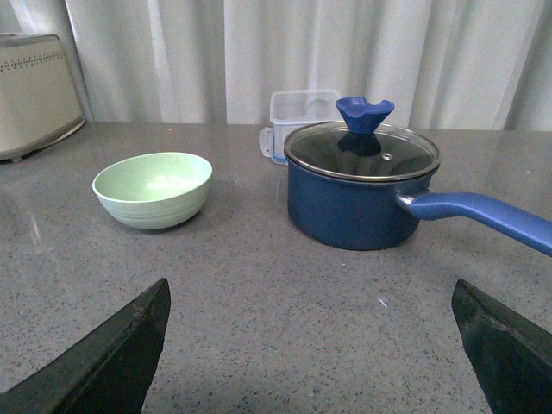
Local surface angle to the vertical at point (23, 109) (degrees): 1 degree
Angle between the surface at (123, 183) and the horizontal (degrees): 65 degrees
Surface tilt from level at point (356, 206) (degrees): 84 degrees
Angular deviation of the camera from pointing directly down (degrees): 60 degrees
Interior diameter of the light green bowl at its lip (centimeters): 12.3 cm
